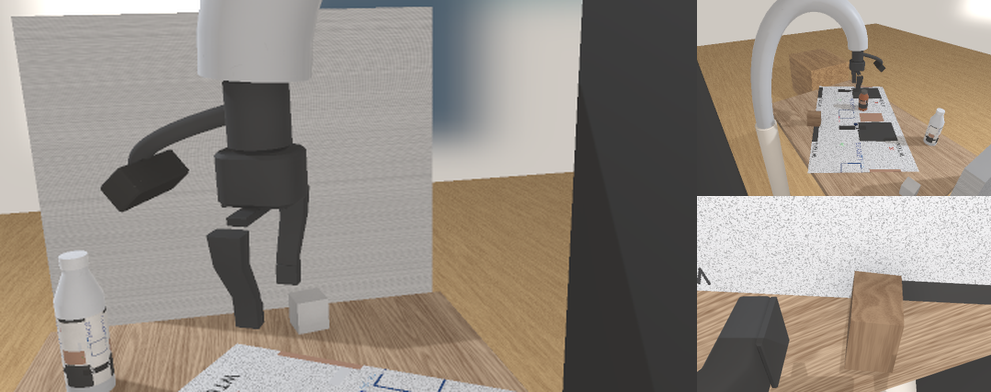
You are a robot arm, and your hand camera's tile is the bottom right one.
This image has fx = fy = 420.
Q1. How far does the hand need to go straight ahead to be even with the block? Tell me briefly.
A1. In the gripper's forward direction, the gap from the tips to the block measures 13.6cm.

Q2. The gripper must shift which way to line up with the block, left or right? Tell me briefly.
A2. The lateral correction needed for the block is to the left.

